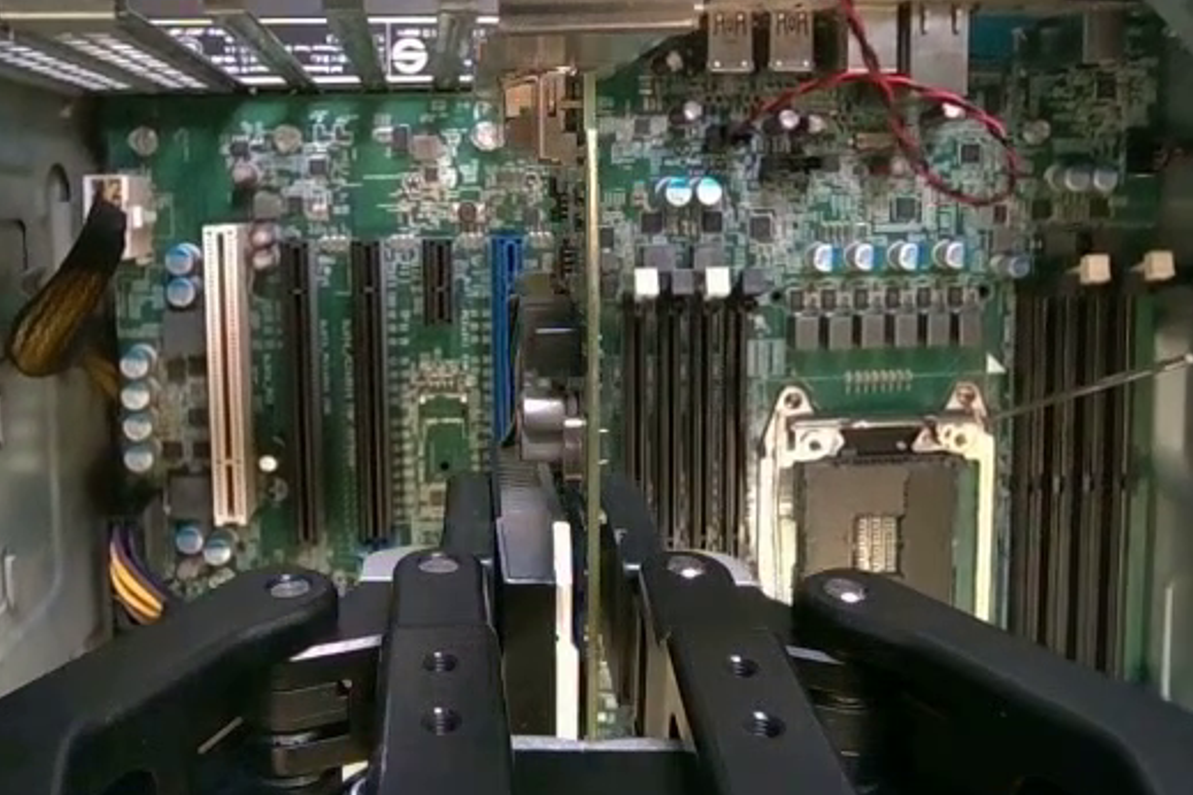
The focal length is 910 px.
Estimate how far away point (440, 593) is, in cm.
10.7
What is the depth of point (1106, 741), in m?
0.076
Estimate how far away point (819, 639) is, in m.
0.101
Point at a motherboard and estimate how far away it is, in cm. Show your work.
Location: (824, 320)
Edges: (116, 311), (1134, 331)
Span in pixels = sqrt((1134 - 116)**2 + (331 - 311)**2) = 1018 px
Real span ~ 31.2 cm
Distance from the camera = focal length * real span / span in pixels = 910 * 31.2 / 1018 = 27.9 cm
